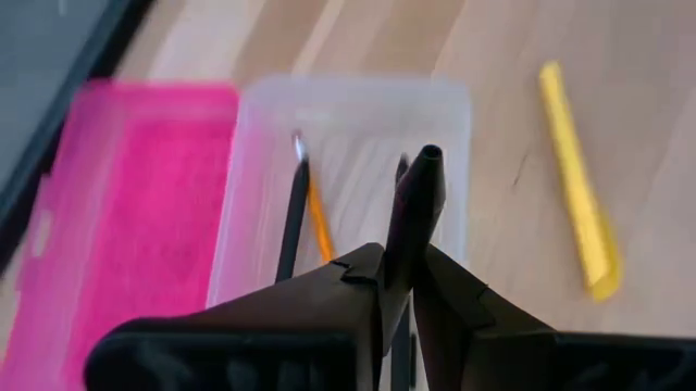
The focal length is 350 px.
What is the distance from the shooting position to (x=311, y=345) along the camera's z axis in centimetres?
3.4

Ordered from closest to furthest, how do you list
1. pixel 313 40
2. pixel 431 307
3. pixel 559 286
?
pixel 431 307 → pixel 559 286 → pixel 313 40

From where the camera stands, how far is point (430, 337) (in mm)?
84

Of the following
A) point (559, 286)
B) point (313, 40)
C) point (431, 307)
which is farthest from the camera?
point (313, 40)

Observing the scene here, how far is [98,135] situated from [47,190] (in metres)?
0.052

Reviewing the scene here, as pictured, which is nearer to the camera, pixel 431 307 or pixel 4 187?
pixel 431 307

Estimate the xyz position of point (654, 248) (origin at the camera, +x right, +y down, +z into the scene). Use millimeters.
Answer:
(164, 27, 189)

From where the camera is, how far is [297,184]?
22.8 centimetres

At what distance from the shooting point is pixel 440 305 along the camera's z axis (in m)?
0.075

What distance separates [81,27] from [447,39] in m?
0.300

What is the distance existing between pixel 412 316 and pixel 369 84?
0.137 metres

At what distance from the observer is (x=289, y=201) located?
22.9 cm

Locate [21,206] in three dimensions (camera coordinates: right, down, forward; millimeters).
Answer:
(-248, 6, 262)

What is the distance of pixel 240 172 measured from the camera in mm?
211

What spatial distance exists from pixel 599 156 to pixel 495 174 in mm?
59

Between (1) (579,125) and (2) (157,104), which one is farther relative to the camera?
(2) (157,104)

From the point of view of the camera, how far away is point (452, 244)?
0.686 feet

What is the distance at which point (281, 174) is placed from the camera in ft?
0.776

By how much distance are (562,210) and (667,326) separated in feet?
0.249

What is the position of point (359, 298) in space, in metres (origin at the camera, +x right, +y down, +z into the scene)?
(0.002, 0.019, 0.068)

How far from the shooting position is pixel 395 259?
0.290 feet

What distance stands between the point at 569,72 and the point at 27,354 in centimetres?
38.7

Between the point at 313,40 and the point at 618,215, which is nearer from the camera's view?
the point at 618,215
